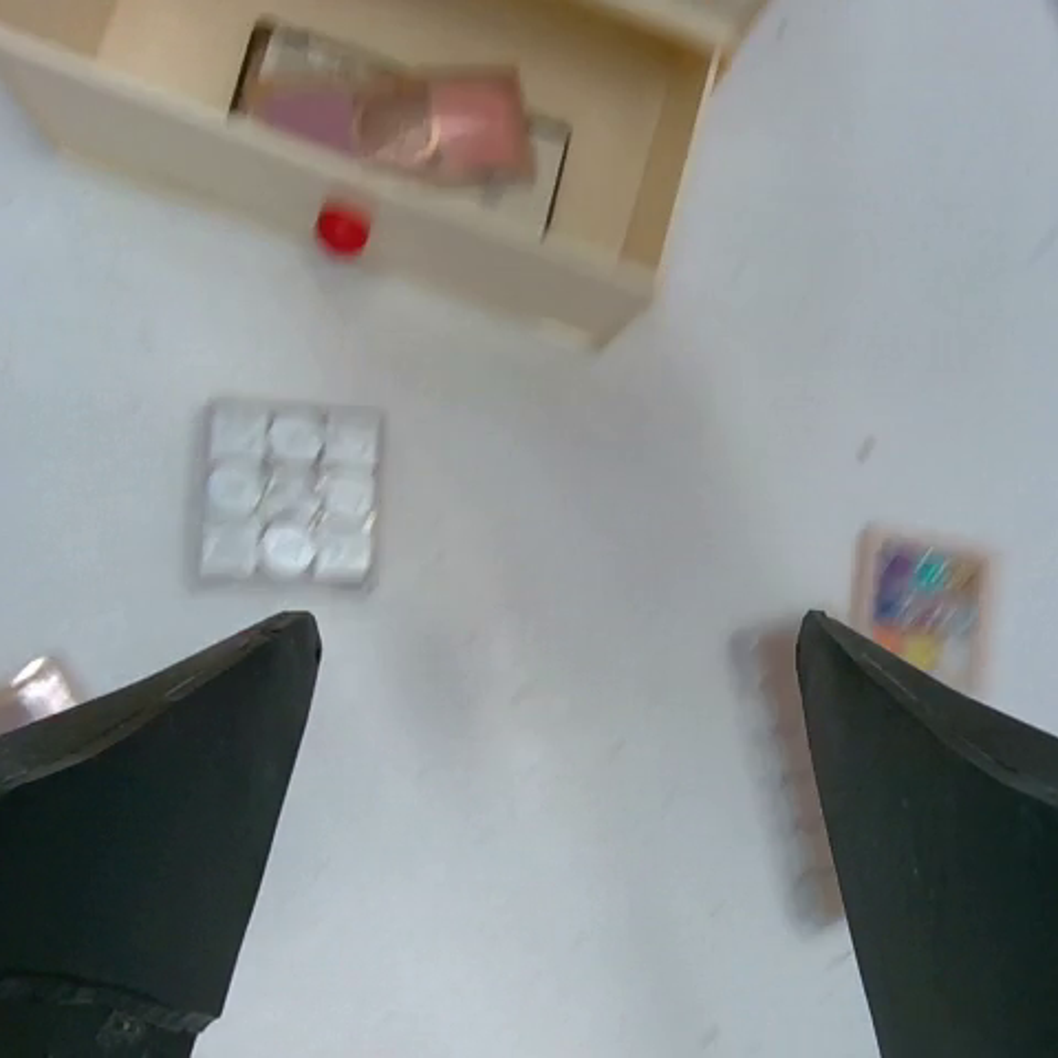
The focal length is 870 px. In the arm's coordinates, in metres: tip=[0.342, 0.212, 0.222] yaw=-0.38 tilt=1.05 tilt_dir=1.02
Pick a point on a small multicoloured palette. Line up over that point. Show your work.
Small multicoloured palette: at (920, 598)
Where the gripper would land: (430, 648)
Offset right in the image ≈ 0.222 m
Offset up in the image ≈ 0.025 m
Image right, in the arm's axes = (cos(yaw), sin(yaw)) = (cos(-0.38), sin(-0.38)) = (0.929, -0.371)
Image up, in the arm's axes = (-sin(yaw), cos(yaw)) = (0.371, 0.929)
Move = offset right × image right + offset up × image up = 0.222 × (0.929, -0.371) + 0.025 × (0.371, 0.929) = (0.216, -0.059) m
Target = tip + move = (0.342, 0.212) + (0.216, -0.059) = (0.558, 0.153) m
Length of the move = √(0.216² + (-0.059)²) = 0.224 m
Lined up to begin with (within 0.02 m)? 0.224 ≥ 0.02, so no
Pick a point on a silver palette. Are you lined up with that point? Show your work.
Silver palette: at (287, 492)
Where the gripper would land: (430, 648)
Offset right in the image ≈ -0.057 m
Offset up in the image ≈ 0.058 m
Image right, in the arm's axes = (cos(yaw), sin(yaw)) = (cos(-0.38), sin(-0.38)) = (0.929, -0.371)
Image up, in the arm's axes = (-sin(yaw), cos(yaw)) = (0.371, 0.929)
Move = offset right × image right + offset up × image up = -0.057 × (0.929, -0.371) + 0.058 × (0.371, 0.929) = (-0.031, 0.075) m
Target = tip + move = (0.342, 0.212) + (-0.031, 0.075) = (0.311, 0.287) m
Length of the move = √((-0.031)² + 0.075²) = 0.081 m
Lined up (within 0.02 m)? 0.081 ≥ 0.02, so no
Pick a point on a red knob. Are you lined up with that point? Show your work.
Red knob: at (342, 228)
Where the gripper would land: (430, 648)
Offset right in the image ≈ -0.042 m
Offset up in the image ≈ 0.147 m
Image right, in the arm's axes = (cos(yaw), sin(yaw)) = (cos(-0.38), sin(-0.38)) = (0.929, -0.371)
Image up, in the arm's axes = (-sin(yaw), cos(yaw)) = (0.371, 0.929)
Move = offset right × image right + offset up × image up = -0.042 × (0.929, -0.371) + 0.147 × (0.371, 0.929) = (0.016, 0.152) m
Target = tip + move = (0.342, 0.212) + (0.016, 0.152) = (0.358, 0.364) m
Length of the move = √(0.016² + 0.152²) = 0.153 m
Lined up (within 0.02 m)? 0.153 ≥ 0.02, so no
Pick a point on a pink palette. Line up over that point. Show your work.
Pink palette: at (389, 122)
Where the gripper would land: (430, 648)
Offset right in the image ≈ -0.027 m
Offset up in the image ≈ 0.194 m
Image right, in the arm's axes = (cos(yaw), sin(yaw)) = (cos(-0.38), sin(-0.38)) = (0.929, -0.371)
Image up, in the arm's axes = (-sin(yaw), cos(yaw)) = (0.371, 0.929)
Move = offset right × image right + offset up × image up = -0.027 × (0.929, -0.371) + 0.194 × (0.371, 0.929) = (0.047, 0.190) m
Target = tip + move = (0.342, 0.212) + (0.047, 0.190) = (0.389, 0.402) m
Length of the move = √(0.047² + 0.190²) = 0.196 m
Lined up to begin with (within 0.02 m)? 0.196 ≥ 0.02, so no
